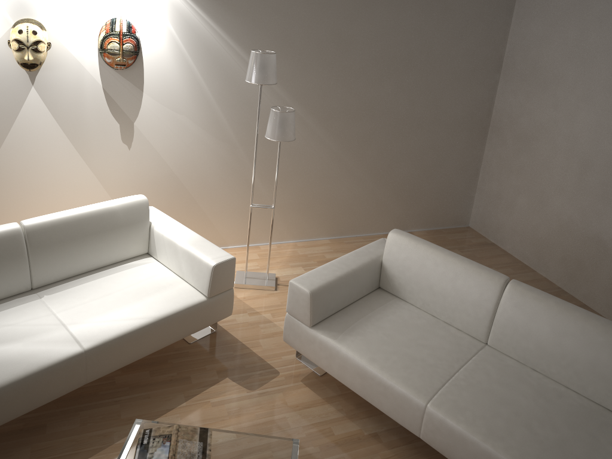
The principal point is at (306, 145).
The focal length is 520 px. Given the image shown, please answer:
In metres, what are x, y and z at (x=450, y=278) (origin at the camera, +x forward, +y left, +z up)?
(2.86, -0.79, -0.73)

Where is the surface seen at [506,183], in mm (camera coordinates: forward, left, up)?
(4728, -1811, -338)

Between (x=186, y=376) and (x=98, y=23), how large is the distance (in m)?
2.24

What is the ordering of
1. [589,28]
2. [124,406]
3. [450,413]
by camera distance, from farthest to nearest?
1. [589,28]
2. [124,406]
3. [450,413]

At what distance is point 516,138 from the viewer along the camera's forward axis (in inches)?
181

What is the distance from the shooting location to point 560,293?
412 centimetres

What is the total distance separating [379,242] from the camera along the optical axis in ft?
10.9

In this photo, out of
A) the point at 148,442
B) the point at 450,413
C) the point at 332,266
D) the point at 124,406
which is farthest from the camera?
the point at 332,266

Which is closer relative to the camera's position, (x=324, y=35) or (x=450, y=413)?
(x=450, y=413)

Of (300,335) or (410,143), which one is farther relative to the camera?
(410,143)

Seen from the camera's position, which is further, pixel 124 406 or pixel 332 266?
pixel 332 266

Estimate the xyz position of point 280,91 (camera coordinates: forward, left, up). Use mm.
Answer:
(4016, 195, 419)

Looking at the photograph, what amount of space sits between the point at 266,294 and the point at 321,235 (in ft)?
3.38

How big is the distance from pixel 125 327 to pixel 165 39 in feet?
6.29

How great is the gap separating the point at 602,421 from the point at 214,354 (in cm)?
197

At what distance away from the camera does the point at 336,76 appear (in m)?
4.16

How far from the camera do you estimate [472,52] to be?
4.59m

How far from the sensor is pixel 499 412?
7.45 feet

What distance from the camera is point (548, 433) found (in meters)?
2.18

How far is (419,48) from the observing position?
4368 mm

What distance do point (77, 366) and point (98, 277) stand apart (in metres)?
0.64

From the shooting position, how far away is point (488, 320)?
2.71 metres

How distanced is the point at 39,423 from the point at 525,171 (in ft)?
12.9
